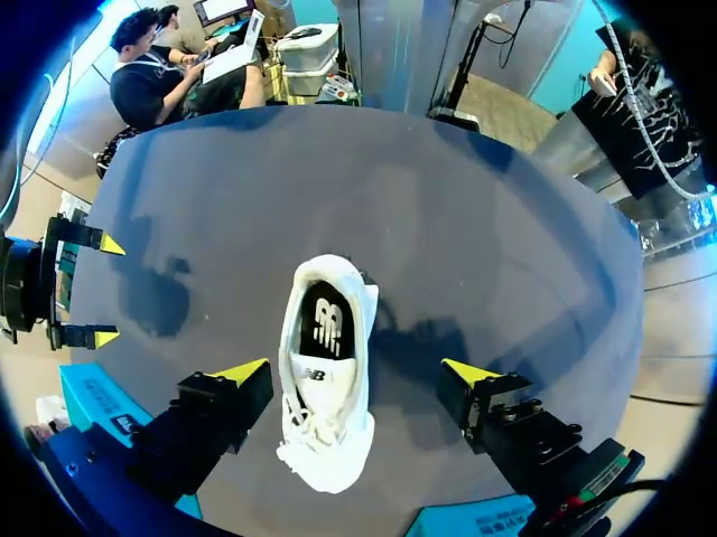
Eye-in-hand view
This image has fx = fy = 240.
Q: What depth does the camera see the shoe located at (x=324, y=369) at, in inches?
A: 7.1
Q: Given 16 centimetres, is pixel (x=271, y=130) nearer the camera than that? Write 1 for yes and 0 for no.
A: 0
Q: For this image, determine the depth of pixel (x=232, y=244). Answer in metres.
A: 0.309
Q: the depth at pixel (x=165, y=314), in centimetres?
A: 29.3
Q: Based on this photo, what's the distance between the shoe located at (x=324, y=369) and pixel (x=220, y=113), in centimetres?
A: 54.0
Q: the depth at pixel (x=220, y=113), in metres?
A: 0.365
